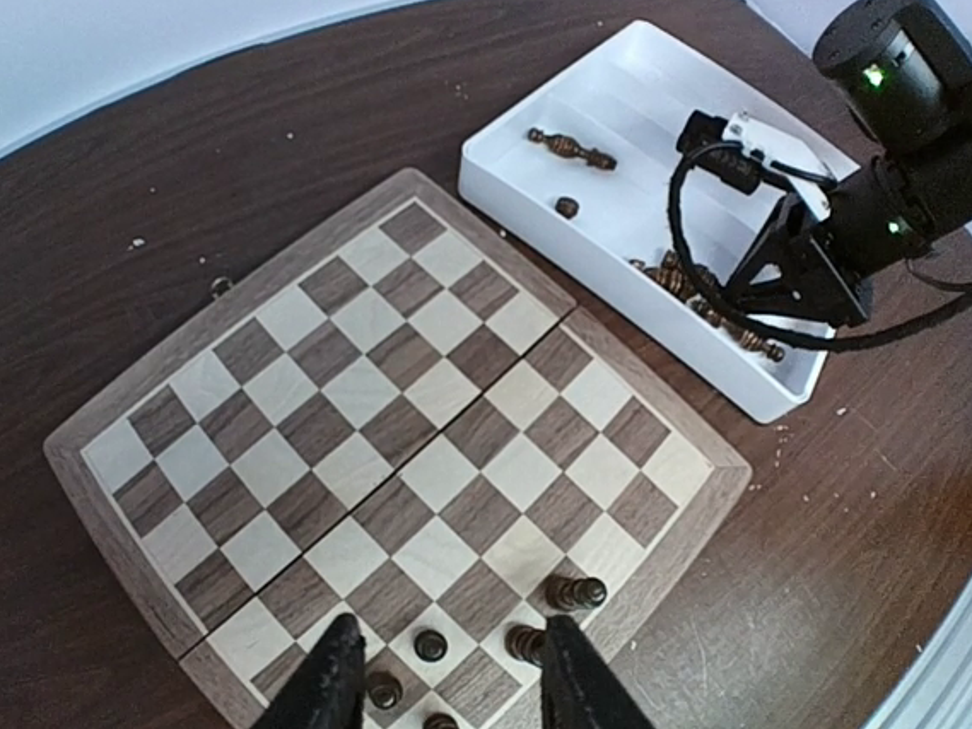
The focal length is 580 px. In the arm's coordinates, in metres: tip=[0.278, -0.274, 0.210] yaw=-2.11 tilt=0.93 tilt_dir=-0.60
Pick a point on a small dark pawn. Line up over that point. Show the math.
Small dark pawn: at (523, 641)
Spot straight below the gripper: (425, 634)
Error right in the image ≈ 0.045 m
Error up in the image ≈ -0.002 m
Image right, in the arm's axes = (cos(yaw), sin(yaw)) = (cos(-2.11), sin(-2.11)) = (-0.513, -0.858)
Image up, in the arm's axes = (-sin(yaw), cos(yaw)) = (0.858, -0.513)
Move = error right × image right + error up × image up = 0.045 × (-0.513, -0.858) + (-0.002) × (0.858, -0.513) = (-0.025, -0.038) m
New position = tip + move = (0.278, -0.274) + (-0.025, -0.038) = (0.253, -0.312) m
Distance to move = √((-0.025)² + (-0.038)²) = 0.045 m
Already lined up (within 0.02 m)? 0.045 ≥ 0.02, so no
